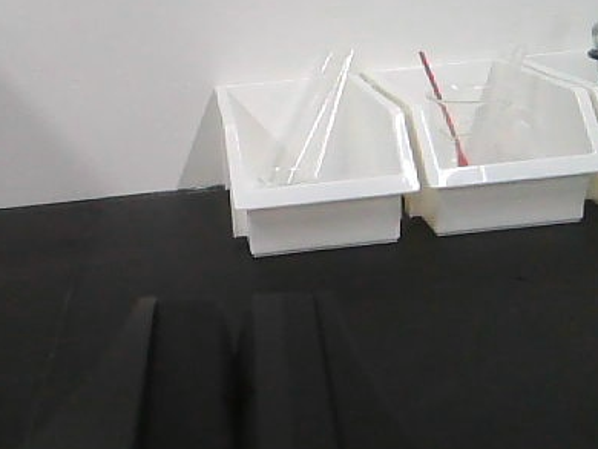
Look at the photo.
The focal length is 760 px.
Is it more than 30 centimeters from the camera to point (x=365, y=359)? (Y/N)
Y
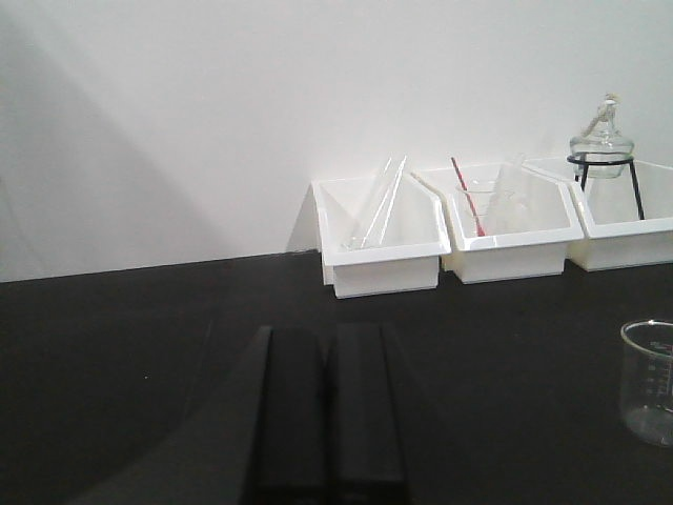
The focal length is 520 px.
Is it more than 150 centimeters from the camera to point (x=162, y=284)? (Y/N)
N
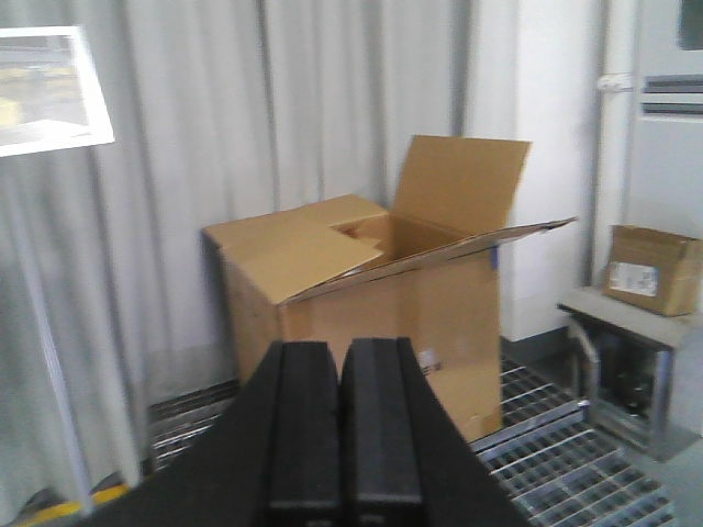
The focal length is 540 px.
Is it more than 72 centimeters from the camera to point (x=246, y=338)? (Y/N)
Y
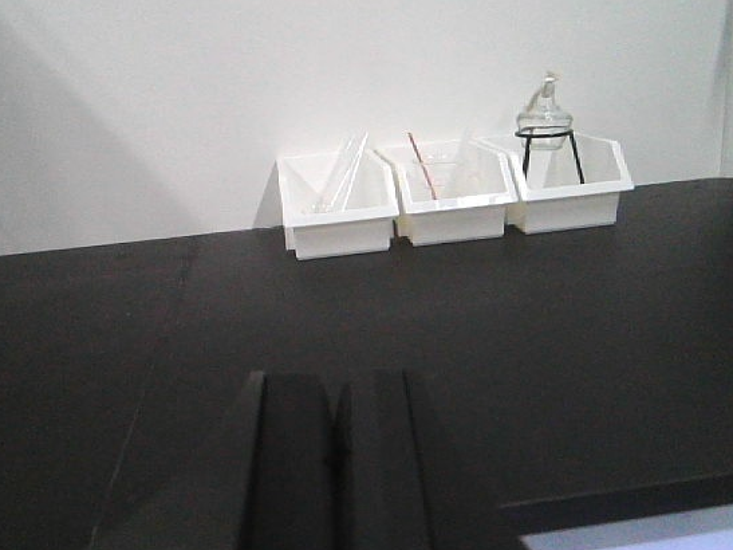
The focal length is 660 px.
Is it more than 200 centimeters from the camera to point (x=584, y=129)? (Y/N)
N
